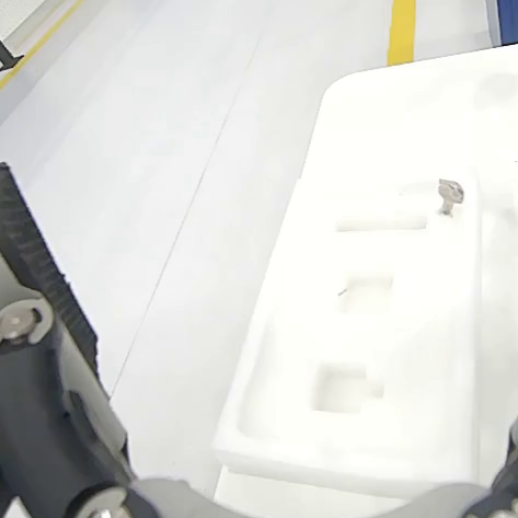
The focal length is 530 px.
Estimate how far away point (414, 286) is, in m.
0.467
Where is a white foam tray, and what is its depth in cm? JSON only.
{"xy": [354, 384], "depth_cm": 42.1}
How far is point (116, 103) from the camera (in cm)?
241.7
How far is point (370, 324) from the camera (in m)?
0.454
